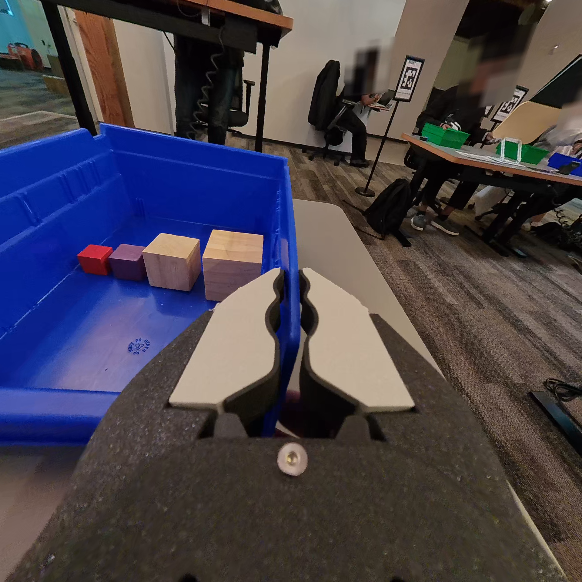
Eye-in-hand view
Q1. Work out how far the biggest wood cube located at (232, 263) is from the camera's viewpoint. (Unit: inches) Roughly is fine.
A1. Depth: 8 in.

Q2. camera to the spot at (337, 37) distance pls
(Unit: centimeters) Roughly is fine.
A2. Looks like 323 cm.

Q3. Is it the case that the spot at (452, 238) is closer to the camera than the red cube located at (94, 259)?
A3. No.

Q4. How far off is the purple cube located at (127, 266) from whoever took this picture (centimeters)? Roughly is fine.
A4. The camera is 23 cm from the purple cube located at (127, 266).

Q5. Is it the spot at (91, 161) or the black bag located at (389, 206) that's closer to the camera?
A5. Looks like the spot at (91, 161).

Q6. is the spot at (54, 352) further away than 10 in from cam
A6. No.

